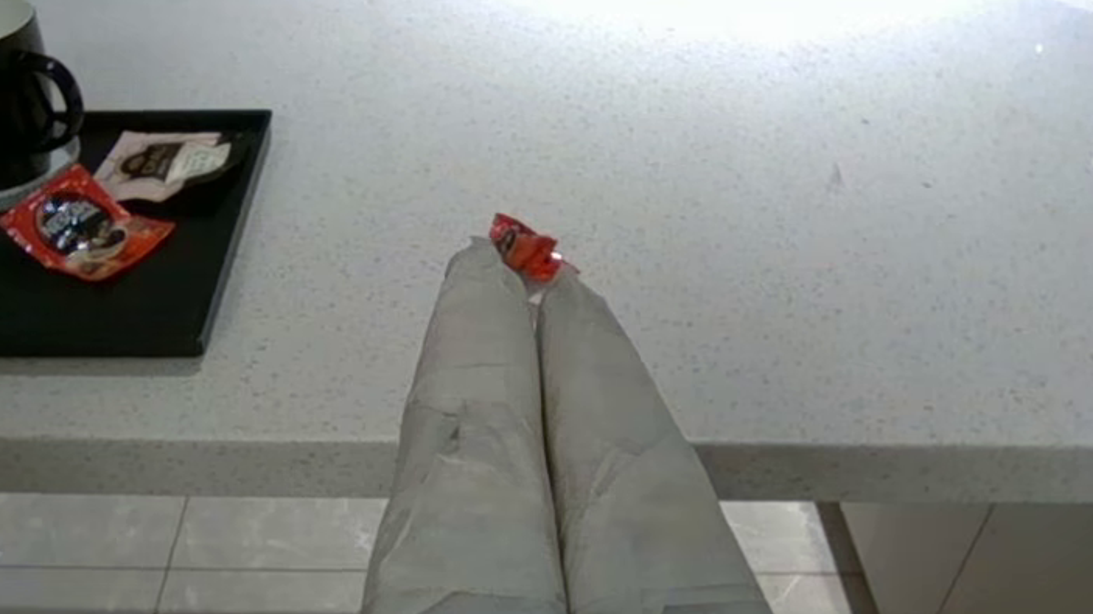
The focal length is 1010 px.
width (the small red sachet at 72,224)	7.4 cm
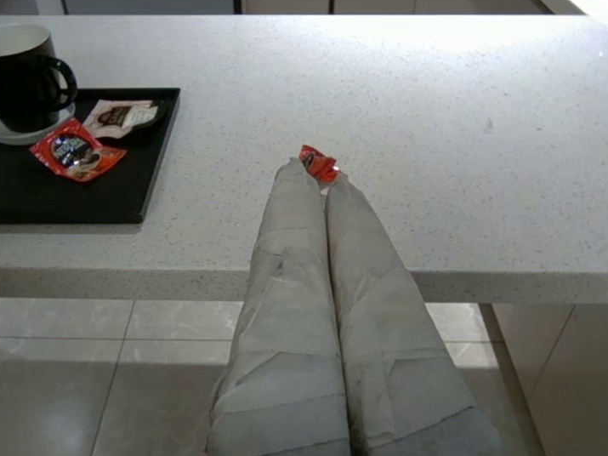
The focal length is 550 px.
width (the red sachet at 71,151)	7.3 cm
